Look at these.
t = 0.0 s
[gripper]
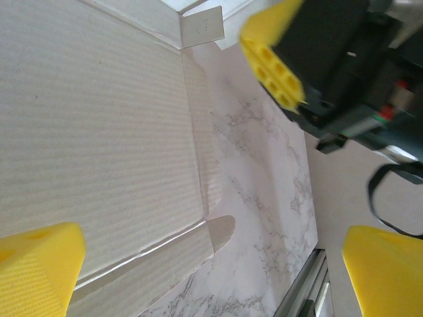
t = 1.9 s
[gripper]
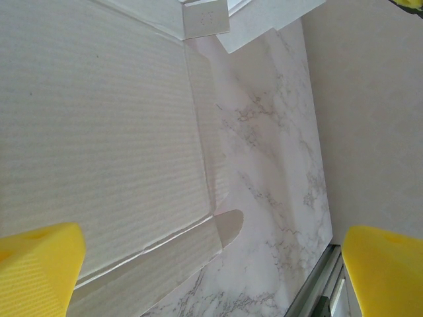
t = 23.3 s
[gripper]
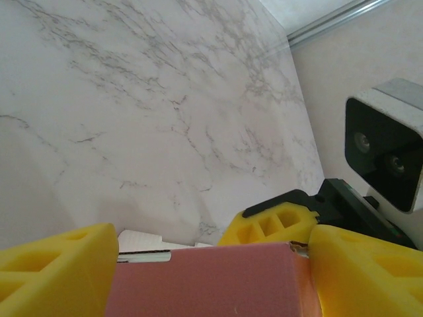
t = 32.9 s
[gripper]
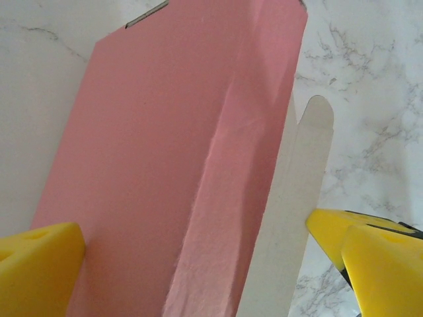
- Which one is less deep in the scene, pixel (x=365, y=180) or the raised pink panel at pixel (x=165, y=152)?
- the raised pink panel at pixel (x=165, y=152)
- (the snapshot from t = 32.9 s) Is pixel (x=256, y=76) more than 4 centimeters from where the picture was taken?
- yes
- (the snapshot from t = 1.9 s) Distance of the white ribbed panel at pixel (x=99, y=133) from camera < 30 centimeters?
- yes
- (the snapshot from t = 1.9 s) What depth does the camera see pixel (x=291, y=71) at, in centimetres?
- approx. 43.6 centimeters
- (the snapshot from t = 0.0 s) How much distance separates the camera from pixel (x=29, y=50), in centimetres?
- approx. 10.3 centimeters
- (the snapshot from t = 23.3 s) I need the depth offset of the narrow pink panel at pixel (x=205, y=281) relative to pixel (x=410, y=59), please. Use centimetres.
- approx. -55.6 centimeters
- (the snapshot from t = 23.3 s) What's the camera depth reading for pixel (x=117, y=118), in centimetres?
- approx. 19.6 centimeters
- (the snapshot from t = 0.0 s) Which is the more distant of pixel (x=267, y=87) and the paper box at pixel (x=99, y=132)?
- pixel (x=267, y=87)
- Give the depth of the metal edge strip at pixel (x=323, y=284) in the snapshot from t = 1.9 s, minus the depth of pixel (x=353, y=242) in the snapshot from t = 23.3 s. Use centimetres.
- 34.6 centimeters
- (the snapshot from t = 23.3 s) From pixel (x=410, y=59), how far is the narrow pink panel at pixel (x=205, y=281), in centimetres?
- approx. 79.8 centimeters
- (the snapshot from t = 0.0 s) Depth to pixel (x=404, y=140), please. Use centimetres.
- approx. 13.4 centimeters
